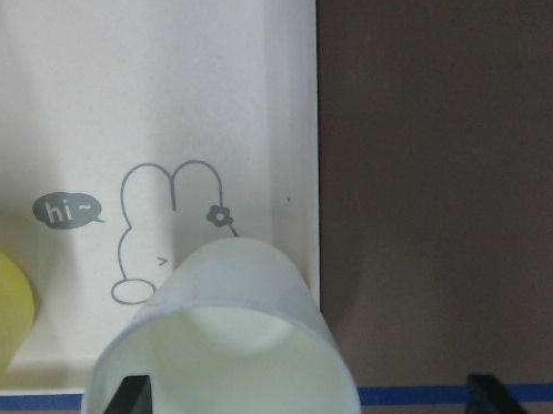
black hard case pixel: can't see any black hard case
cream tray (x, y): column 227, row 66
3D distance between the white cup at column 233, row 359 and the spot at column 181, row 407: 44 millimeters
the spot at column 149, row 306 / the spot at column 4, row 241 distance: 100 millimeters
